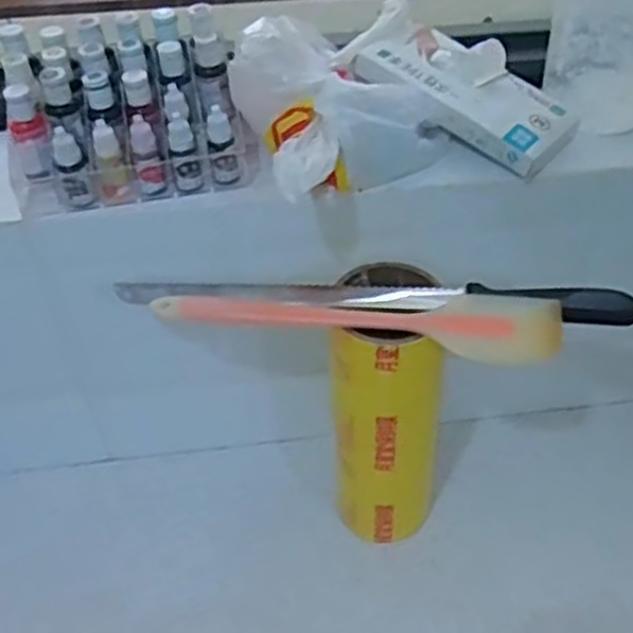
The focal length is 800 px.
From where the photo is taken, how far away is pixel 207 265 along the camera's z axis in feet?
2.076

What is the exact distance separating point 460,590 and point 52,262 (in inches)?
17.09

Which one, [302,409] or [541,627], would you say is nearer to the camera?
[541,627]

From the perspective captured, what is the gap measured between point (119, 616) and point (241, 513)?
0.134 metres

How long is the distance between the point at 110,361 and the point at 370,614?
0.310m

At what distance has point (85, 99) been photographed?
22.28 inches

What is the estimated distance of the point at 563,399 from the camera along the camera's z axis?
818mm

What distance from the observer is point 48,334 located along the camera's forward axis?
2.200 feet

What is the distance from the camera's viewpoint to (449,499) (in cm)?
75.2

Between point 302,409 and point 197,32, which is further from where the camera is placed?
point 302,409

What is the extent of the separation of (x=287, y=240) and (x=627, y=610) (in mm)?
428

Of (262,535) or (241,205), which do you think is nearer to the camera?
(241,205)

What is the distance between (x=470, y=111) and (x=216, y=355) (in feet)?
0.979

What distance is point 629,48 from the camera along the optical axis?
1.924ft

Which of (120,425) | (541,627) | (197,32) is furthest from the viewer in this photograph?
(120,425)

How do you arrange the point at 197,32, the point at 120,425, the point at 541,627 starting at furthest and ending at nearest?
the point at 120,425, the point at 541,627, the point at 197,32

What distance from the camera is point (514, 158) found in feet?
1.923

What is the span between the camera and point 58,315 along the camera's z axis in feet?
2.137

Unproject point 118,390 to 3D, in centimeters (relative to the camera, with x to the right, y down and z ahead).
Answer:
(-17.8, 6.7, 72.8)

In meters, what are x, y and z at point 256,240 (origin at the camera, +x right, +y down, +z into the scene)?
(-0.047, -0.059, 0.624)

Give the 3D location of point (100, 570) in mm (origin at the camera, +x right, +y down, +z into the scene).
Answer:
(-191, 225, 718)

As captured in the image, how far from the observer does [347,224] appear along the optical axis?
24.26 inches

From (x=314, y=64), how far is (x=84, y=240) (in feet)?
0.709
